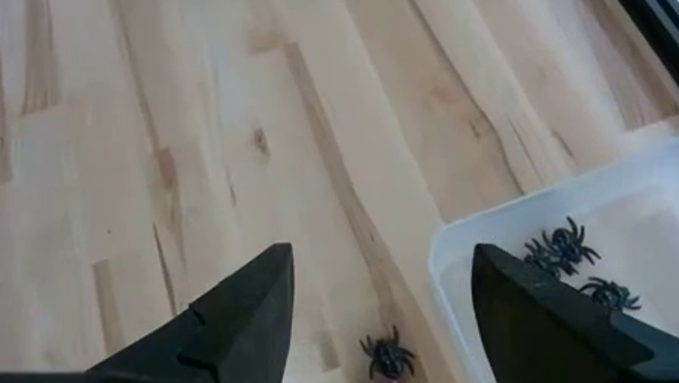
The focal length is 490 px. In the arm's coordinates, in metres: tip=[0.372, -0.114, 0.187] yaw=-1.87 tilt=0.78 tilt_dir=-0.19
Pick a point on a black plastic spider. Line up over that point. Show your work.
Black plastic spider: at (389, 356)
Where the gripper would land: (398, 352)
Error right in the picture ≈ -0.006 m
Error up in the picture ≈ -0.002 m
Picture right, in the arm's axes = (cos(yaw), sin(yaw)) = (cos(-1.87), sin(-1.87)) = (-0.295, -0.956)
Picture up, in the arm's axes = (-sin(yaw), cos(yaw)) = (0.956, -0.295)
Move = error right × picture right + error up × picture up = -0.006 × (-0.295, -0.956) + (-0.002) × (0.956, -0.295) = (0.000, 0.006) m
Goal = tip + move = (0.372, -0.114) + (0.000, 0.006) = (0.372, -0.108) m
Length of the move = √(0.000² + 0.006²) = 0.006 m
Lined up before moving (within 0.02 m)? 0.006 < 0.02, so yes
